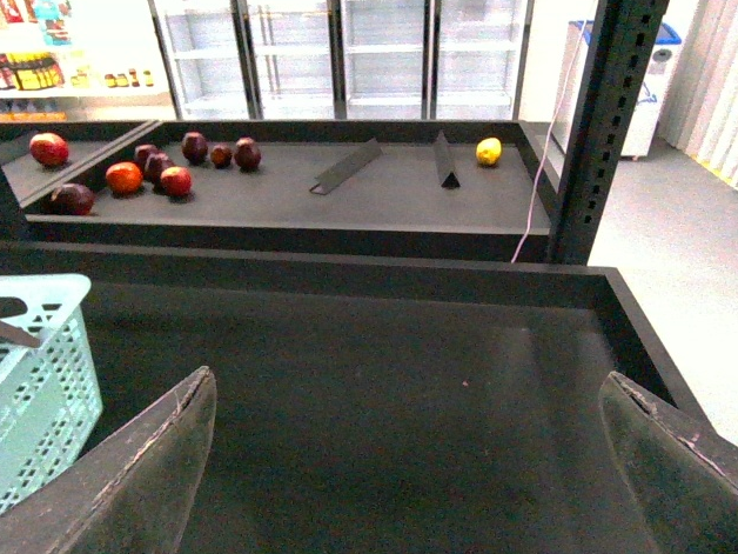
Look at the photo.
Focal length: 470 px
How far away does point <388, 419> sit from the point where this was shot?
[1] 100.1 inches
[2] 11.4 inches
[3] 23.5 inches
[4] 48.5 inches
[3] 23.5 inches
Find how much deeper point <44, 192> is than the black upright post near <591, 122> in this image.
[1] 16.6 inches
[2] 9.0 inches
[1] 16.6 inches
How far does the camera sit from point <574, 227>?
[1] 29.7 inches
[2] 19.9 inches
[1] 29.7 inches
